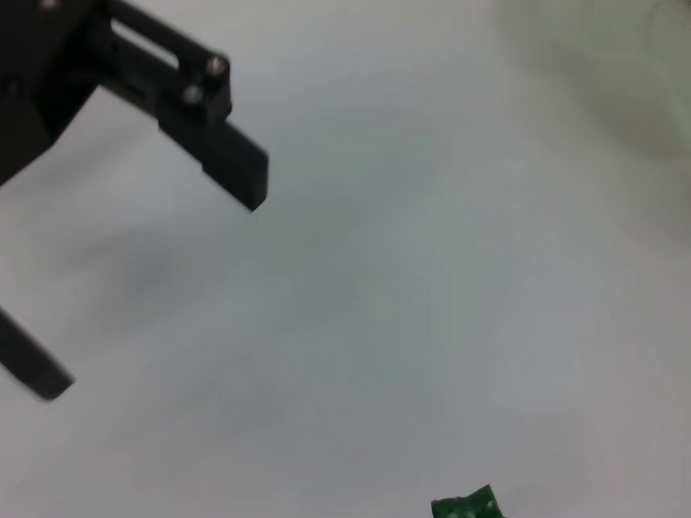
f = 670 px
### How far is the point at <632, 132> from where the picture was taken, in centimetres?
29.2

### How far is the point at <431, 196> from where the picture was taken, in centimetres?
28.5

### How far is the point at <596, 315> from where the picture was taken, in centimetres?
25.4

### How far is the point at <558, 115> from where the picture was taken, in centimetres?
30.2

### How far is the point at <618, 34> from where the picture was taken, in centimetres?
30.6

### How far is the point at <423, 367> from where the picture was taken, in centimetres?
25.1

